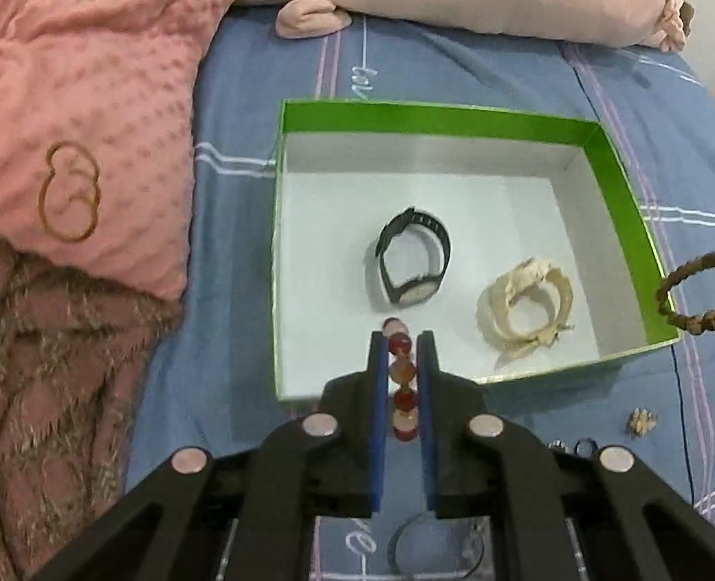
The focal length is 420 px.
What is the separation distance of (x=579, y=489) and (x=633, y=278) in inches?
11.51

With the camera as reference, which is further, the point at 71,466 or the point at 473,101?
the point at 473,101

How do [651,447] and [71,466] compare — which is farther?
[651,447]

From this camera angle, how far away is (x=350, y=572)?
0.241 m

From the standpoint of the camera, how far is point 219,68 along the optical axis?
37.7 cm

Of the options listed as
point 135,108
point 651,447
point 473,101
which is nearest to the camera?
point 135,108

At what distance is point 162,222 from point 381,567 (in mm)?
272

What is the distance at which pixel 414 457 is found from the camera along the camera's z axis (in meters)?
0.274

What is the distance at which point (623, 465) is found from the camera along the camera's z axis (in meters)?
0.062

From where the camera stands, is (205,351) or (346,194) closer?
(205,351)

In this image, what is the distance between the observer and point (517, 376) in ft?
0.739

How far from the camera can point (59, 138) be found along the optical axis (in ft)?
0.609

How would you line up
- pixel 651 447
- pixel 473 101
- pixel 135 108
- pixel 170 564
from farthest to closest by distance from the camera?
pixel 473 101 → pixel 651 447 → pixel 135 108 → pixel 170 564

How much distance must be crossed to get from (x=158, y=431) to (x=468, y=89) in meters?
0.431

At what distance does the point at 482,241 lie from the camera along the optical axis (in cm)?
33.7

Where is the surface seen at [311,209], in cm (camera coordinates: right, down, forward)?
(-3.7, -6.4, 33.3)

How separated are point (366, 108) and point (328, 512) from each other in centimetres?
28.1

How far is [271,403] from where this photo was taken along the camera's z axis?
0.278 metres

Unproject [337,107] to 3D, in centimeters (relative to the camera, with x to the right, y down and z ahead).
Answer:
(-1.6, -13.2, 28.9)

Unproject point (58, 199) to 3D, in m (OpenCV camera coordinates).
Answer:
(-0.168, -0.044, 0.188)

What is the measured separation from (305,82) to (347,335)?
0.848 ft

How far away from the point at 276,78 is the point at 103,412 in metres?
0.340

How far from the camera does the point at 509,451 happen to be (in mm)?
72
